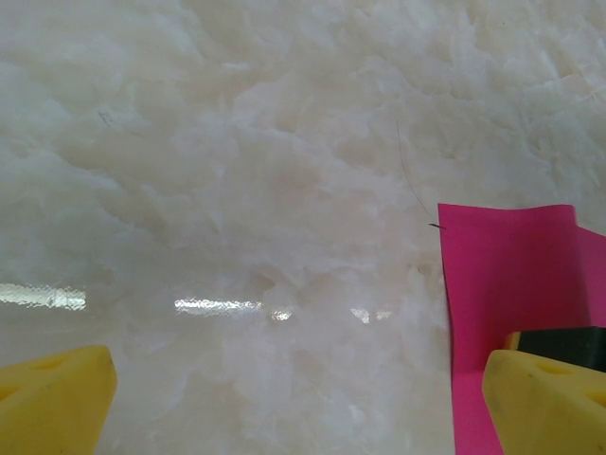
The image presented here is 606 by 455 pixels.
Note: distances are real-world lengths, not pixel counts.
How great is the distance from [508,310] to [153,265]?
20.9 centimetres

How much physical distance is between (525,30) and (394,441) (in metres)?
0.30

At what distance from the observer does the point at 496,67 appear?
0.860ft

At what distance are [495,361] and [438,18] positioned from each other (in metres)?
0.24

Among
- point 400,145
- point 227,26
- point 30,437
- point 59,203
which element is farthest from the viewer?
point 400,145

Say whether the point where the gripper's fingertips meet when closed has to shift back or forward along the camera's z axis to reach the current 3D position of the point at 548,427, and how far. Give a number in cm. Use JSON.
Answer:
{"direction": "back", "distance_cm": 2.3}

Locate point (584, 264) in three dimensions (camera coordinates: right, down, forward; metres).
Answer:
(0.209, 0.025, 0.267)

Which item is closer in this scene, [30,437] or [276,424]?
[30,437]

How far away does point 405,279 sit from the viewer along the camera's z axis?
204 mm

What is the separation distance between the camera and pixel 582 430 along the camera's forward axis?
6.3 centimetres

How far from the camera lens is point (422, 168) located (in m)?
0.22

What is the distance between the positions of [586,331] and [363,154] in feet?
0.43

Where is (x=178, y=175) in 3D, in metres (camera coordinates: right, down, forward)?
(-0.053, -0.024, 0.166)

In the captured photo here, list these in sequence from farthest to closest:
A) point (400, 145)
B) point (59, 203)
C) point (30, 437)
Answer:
point (400, 145), point (59, 203), point (30, 437)

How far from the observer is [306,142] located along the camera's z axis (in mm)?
193

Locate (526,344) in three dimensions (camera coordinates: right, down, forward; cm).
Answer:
(11.1, 5.5, 17.8)

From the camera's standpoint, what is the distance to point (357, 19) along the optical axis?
0.22 m

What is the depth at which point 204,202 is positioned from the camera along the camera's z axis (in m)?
0.17

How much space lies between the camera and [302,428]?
0.557ft

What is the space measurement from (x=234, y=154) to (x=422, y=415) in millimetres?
166

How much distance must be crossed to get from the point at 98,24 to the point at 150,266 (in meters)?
0.11

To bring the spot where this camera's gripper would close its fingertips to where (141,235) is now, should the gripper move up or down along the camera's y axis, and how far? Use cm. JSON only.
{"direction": "up", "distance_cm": 3.2}

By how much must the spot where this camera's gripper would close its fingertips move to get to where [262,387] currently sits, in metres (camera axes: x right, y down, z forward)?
(-0.016, 0.036, 0.072)

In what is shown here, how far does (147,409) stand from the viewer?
0.15m

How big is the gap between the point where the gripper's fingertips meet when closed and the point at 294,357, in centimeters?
8.4

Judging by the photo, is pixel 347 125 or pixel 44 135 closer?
pixel 44 135

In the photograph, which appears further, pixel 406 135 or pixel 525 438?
pixel 406 135
